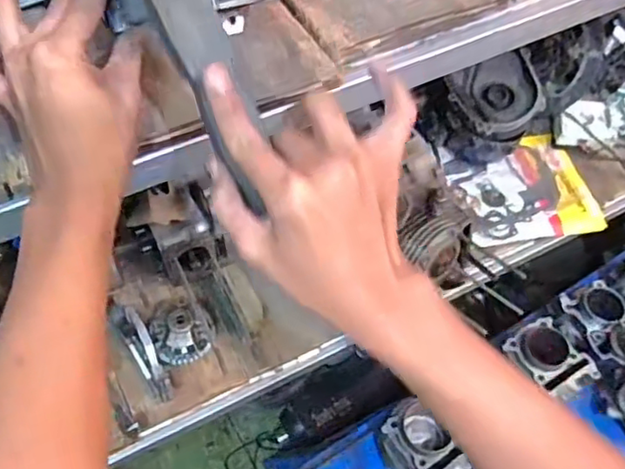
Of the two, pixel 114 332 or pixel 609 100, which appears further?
pixel 609 100

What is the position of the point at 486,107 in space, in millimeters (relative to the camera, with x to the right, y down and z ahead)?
(301, -220, 1084)

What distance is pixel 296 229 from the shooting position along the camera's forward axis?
316mm

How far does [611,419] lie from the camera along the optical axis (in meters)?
0.92

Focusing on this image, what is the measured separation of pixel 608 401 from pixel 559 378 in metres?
0.09

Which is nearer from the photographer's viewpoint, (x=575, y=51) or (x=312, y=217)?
(x=312, y=217)

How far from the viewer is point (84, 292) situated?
0.34 m

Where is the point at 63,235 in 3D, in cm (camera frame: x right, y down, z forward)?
(-13.8, 0.1, 33.9)

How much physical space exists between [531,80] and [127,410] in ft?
2.81

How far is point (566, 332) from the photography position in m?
0.98

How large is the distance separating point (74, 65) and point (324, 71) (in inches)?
7.24

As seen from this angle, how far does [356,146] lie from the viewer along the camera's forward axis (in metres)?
0.33

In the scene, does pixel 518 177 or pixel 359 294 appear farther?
pixel 518 177

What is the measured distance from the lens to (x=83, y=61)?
0.35m

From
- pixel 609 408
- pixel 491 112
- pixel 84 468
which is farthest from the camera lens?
pixel 491 112

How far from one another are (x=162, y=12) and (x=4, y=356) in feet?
0.64

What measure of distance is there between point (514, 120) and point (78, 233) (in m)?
0.92

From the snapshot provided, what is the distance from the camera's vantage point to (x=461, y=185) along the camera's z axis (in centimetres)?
114.6

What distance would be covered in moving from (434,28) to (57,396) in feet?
1.26

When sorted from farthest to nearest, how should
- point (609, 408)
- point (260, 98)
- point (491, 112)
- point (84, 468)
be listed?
point (491, 112)
point (609, 408)
point (260, 98)
point (84, 468)

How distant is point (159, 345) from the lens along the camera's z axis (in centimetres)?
91.7

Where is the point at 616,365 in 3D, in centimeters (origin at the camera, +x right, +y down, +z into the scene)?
(44.9, 19.5, 92.0)

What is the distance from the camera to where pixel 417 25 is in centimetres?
49.0
